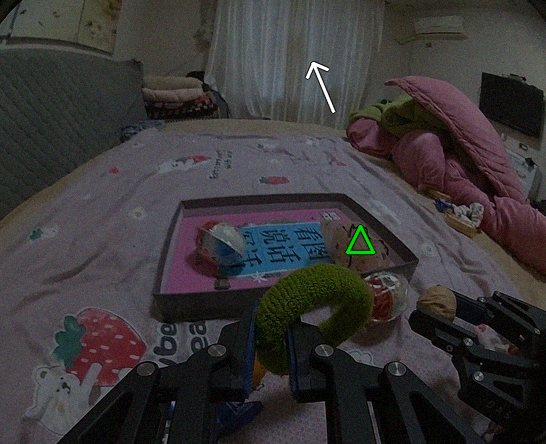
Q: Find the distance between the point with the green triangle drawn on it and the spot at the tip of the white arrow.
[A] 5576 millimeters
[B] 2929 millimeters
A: [B] 2929 millimeters
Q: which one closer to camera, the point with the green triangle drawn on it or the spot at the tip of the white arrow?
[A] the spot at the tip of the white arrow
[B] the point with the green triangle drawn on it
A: [B] the point with the green triangle drawn on it
